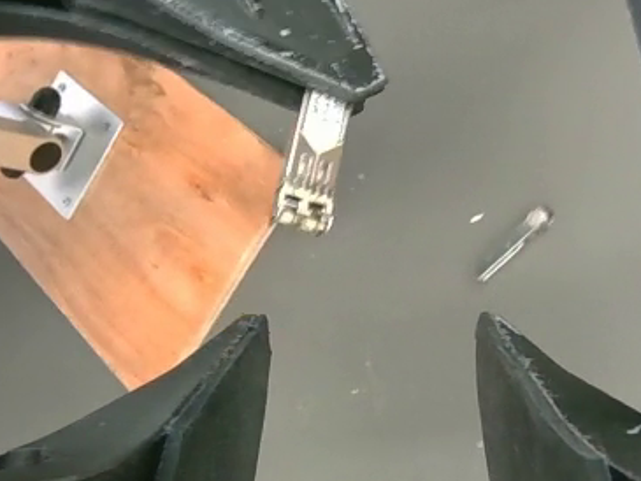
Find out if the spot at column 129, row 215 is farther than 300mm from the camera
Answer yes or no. yes
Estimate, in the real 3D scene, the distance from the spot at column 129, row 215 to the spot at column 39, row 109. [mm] 112mm
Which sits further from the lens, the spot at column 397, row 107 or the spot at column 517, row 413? the spot at column 397, row 107
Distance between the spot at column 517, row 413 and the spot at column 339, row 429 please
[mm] 381mm
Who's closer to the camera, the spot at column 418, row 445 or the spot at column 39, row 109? the spot at column 418, row 445
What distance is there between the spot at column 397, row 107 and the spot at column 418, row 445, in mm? 228mm
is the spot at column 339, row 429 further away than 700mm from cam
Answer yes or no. no
